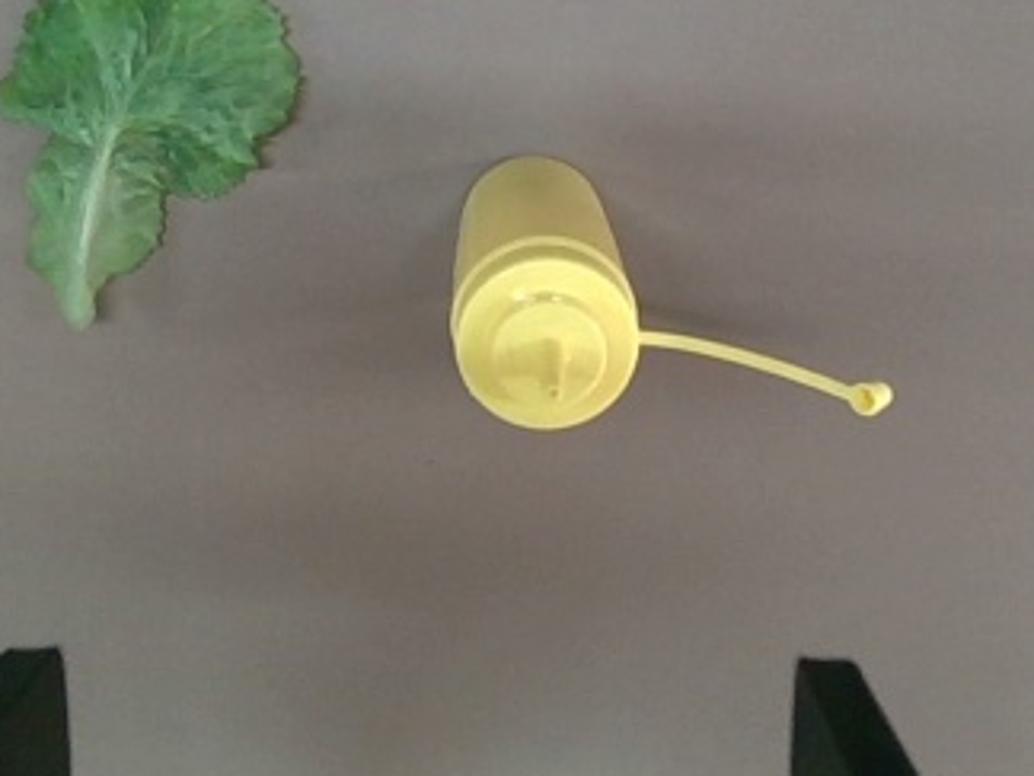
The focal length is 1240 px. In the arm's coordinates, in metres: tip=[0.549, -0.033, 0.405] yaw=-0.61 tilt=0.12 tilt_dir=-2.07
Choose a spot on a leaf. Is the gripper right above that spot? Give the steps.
Leaf: pixel (154, 65)
Spot straight below the gripper: (476, 159)
Error right in the image ≈ -0.138 m
Error up in the image ≈ 0.046 m
Image right, in the arm's axes = (cos(yaw), sin(yaw)) = (cos(-0.61), sin(-0.61)) = (0.820, -0.573)
Image up, in the arm's axes = (-sin(yaw), cos(yaw)) = (0.573, 0.820)
Move = error right * image right + error up * image up = -0.138 * (0.820, -0.573) + 0.046 * (0.573, 0.820) = (-0.087, 0.117) m
Goal = tip + move = (0.549, -0.033) + (-0.087, 0.117) = (0.462, 0.084) m
Length of the move = sqrt((-0.087)^2 + 0.117^2) = 0.146 m
Lined up (within 0.02 m)? 0.146 >= 0.02, so no
